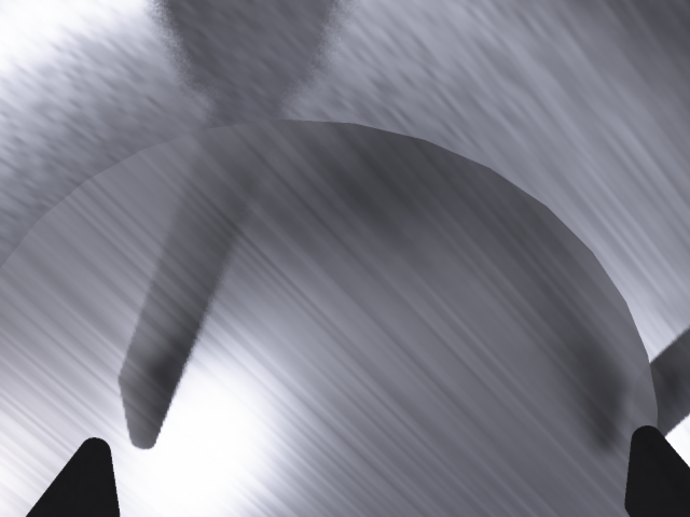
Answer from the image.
Need depth of the plate near (369, 253) from the camera.
[a] 15.0 cm [b] 26.0 cm [c] 5.0 cm [d] 8.7 cm
Answer: d
Would the spot at pixel (42, 448) be more than 20 cm from the camera in this shot?
[a] Yes [b] No
Answer: b
What's the spatial distance between the plate near (369, 253) and the spot at pixel (377, 315)? [cm]
Answer: 0.9 cm.
Give me the range from the camera to the spot at pixel (50, 347).
[a] 6.5 cm [b] 9.4 cm
Answer: b
